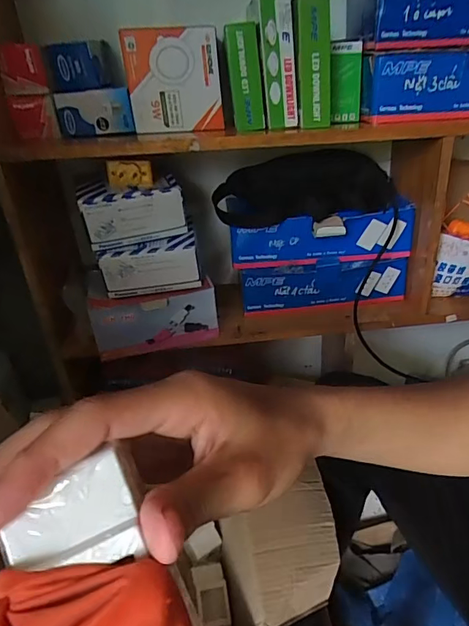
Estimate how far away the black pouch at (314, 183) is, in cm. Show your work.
Edges: (212, 202), (387, 173)
Real span ≈ 28.1 cm
Apparent span = sqrt((387 - 212)^2 + (202 - 173)^2) = 177 px
Focal length ≈ 450 px
Distance = focal length * real span / apparent span = 450 * 28.1 / 177 = 71.4 cm
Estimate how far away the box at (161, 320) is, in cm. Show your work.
Edges: (88, 315), (217, 315)
Real span ≈ 19.8 cm
Apparent span = 217 - 88 = 129 px
Distance = focal length * real span / apparent span = 450 * 19.8 / 129 = 69.1 cm
